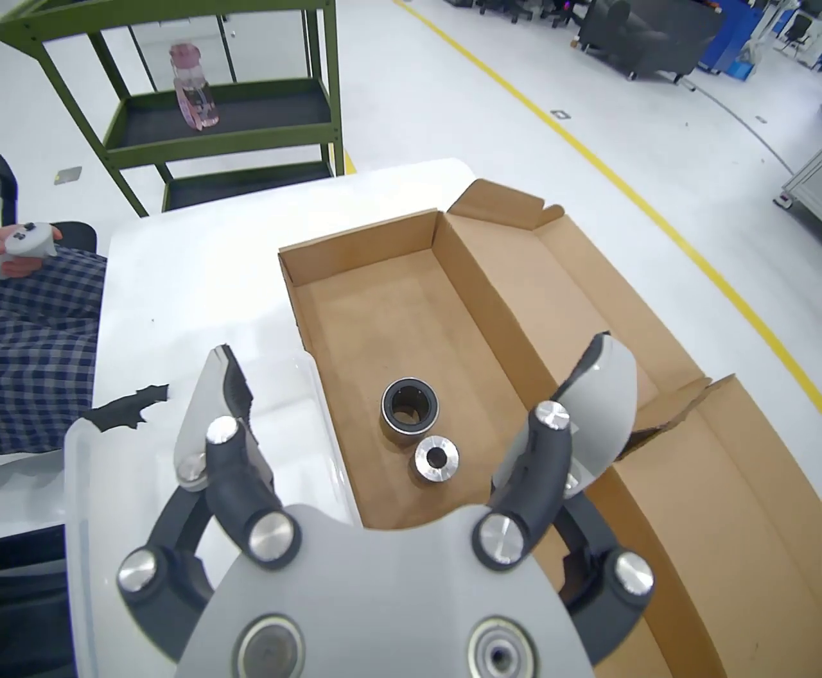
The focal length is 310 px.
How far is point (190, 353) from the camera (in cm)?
35.9
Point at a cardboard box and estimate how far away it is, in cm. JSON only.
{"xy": [483, 300], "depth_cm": 35.8}
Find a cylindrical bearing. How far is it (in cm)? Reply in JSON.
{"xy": [409, 406], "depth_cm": 30.8}
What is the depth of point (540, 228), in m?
0.496
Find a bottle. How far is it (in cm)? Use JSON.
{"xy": [195, 99], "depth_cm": 86.3}
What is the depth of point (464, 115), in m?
1.831
